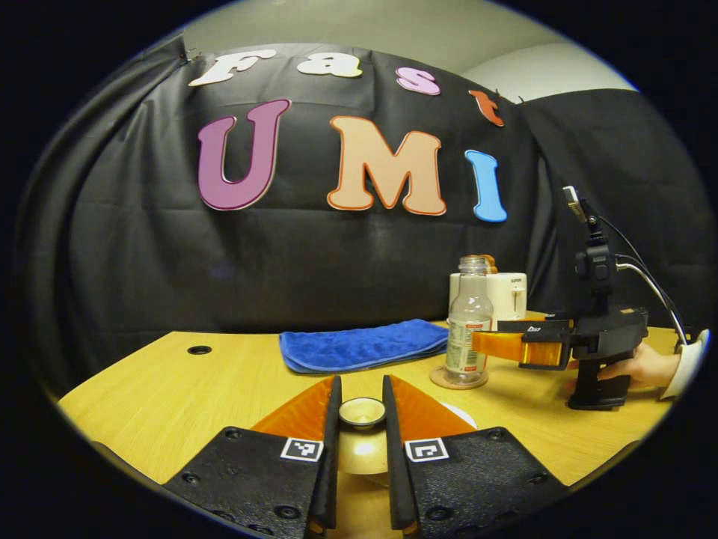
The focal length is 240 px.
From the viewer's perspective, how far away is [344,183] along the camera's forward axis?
21.73 inches

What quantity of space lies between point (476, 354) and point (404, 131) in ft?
2.251

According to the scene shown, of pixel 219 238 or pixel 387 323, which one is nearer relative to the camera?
pixel 219 238

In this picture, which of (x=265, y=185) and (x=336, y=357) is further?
(x=265, y=185)

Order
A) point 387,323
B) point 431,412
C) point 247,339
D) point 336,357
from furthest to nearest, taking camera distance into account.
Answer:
point 387,323
point 247,339
point 336,357
point 431,412

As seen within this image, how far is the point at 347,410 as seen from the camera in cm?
10.9

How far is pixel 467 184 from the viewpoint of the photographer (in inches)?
26.35

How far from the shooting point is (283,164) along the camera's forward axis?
1.682ft

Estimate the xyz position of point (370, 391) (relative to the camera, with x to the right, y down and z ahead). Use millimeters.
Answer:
(15, 183, 278)

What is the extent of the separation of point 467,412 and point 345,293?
1.405 ft

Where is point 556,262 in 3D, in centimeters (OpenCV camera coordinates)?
(83.3, -4.1, 76.2)

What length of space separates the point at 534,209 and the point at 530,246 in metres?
0.200

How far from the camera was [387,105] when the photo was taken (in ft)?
1.941

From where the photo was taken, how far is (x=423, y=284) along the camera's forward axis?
2.088 feet

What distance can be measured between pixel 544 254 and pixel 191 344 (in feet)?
3.950

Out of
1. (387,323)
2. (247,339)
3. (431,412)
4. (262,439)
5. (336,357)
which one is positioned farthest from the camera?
(387,323)

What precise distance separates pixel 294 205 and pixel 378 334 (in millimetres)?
377

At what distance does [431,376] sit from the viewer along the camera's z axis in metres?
0.310

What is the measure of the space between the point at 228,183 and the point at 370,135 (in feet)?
1.317

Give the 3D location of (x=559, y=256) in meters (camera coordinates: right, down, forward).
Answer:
(0.847, -0.070, 0.754)

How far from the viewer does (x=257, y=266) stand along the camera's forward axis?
20.74 inches

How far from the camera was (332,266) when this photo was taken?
57.2 cm

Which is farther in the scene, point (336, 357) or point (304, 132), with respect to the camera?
point (304, 132)
